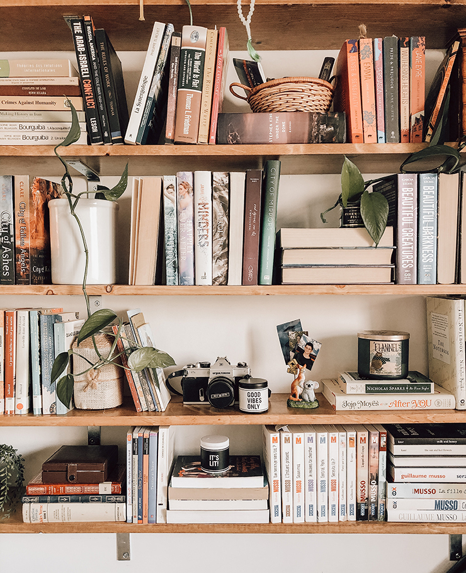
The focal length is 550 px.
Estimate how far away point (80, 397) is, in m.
1.097
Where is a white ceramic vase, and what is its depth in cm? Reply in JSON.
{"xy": [73, 242], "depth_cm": 104.6}
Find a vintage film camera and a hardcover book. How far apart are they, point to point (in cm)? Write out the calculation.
Vintage film camera: pixel (210, 382), depth ~ 110.0 cm
Hardcover book: pixel (281, 128), depth ~ 103.0 cm
Difference in the image plane ~ 50.4 cm
Depth difference = 110.0 - 103.0 = 7.0 cm
Straight-line distance = sqrt(difference in the image plane**2 + depth difference**2) = sqrt(50.4**2 + 7.0**2) = 50.9 cm
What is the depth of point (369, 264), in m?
1.039
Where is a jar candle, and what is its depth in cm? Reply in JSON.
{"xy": [383, 354], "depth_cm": 109.2}
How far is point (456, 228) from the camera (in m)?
1.044
